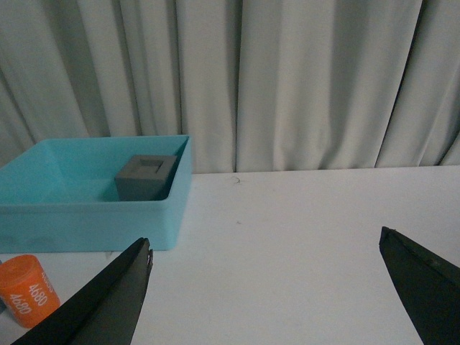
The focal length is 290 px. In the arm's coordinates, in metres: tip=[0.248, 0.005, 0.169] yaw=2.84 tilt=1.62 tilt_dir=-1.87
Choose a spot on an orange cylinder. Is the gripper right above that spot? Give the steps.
Orange cylinder: at (25, 287)
Where the gripper would land: below the picture
Gap right in the picture ≈ -0.245 m
Gap up in the picture ≈ 0.145 m
Picture right, in the arm's axes = (cos(yaw), sin(yaw)) = (cos(2.84), sin(2.84)) = (-0.955, 0.297)
Picture up, in the arm's axes = (-sin(yaw), cos(yaw)) = (-0.297, -0.955)
Move = gap right · picture right + gap up · picture up = -0.245 · (-0.955, 0.297) + 0.145 · (-0.297, -0.955) = (0.191, -0.211) m
New position = tip + move = (0.248, 0.005) + (0.191, -0.211) = (0.439, -0.206) m
Distance to move = √(0.191² + (-0.211)²) = 0.285 m
Lined up (within 0.02 m)? 0.285 ≥ 0.02, so no
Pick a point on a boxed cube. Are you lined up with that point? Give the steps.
Boxed cube: at (144, 180)
Where the gripper would land: below the picture
Gap right in the picture ≈ -0.161 m
Gap up in the picture ≈ 0.346 m
Picture right, in the arm's axes = (cos(yaw), sin(yaw)) = (cos(2.84), sin(2.84)) = (-0.955, 0.297)
Picture up, in the arm's axes = (-sin(yaw), cos(yaw)) = (-0.297, -0.955)
Move = gap right · picture right + gap up · picture up = -0.161 · (-0.955, 0.297) + 0.346 · (-0.297, -0.955) = (0.051, -0.378) m
New position = tip + move = (0.248, 0.005) + (0.051, -0.378) = (0.299, -0.373) m
Distance to move = √(0.051² + (-0.378)²) = 0.381 m
Lined up (within 0.02 m)? 0.381 ≥ 0.02, so no
